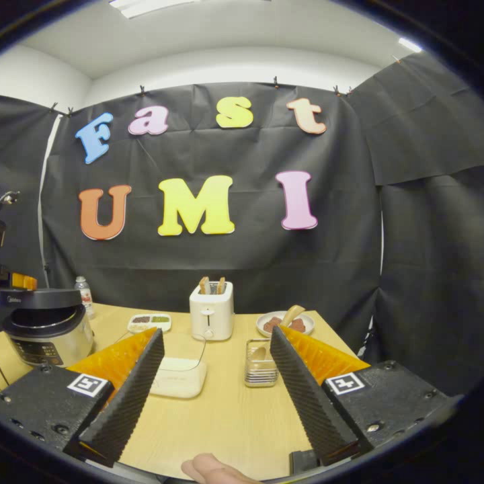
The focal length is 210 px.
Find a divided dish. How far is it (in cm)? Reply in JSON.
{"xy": [149, 323], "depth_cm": 74.6}
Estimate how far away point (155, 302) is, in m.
0.985
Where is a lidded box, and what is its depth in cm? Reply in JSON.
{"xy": [178, 376], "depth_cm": 40.1}
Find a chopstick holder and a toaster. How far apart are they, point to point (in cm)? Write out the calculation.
Chopstick holder: pixel (260, 364), depth ≈ 39.5 cm
Toaster: pixel (212, 310), depth ≈ 61.2 cm
Gap across the image ≈ 12.9 cm
Depth gap = 61.2 − 39.5 = 21.7 cm
Distance = √(gap across the image² + depth gap²) = √(12.9² + 21.7²) = 25.2 cm
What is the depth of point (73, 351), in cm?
35.8
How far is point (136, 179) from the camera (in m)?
0.995
